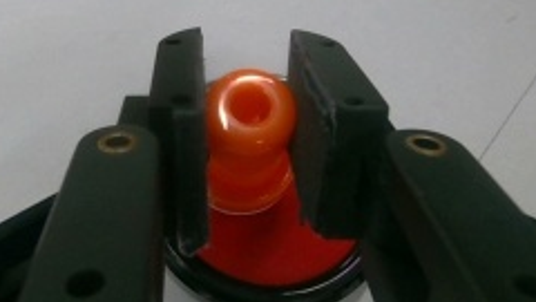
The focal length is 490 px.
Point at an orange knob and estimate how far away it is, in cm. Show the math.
Pixel: (249, 101)
Edges: (250, 70), (250, 213)
Size in pixels = 213 - 70 = 143 px
Real size ≈ 3.1 cm
Depth = focal length × real size / size in pixels = 490 × 3.1 / 143 = 10.6 cm
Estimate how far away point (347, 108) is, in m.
0.077
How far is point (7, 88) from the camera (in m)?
0.153
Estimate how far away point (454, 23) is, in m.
0.176
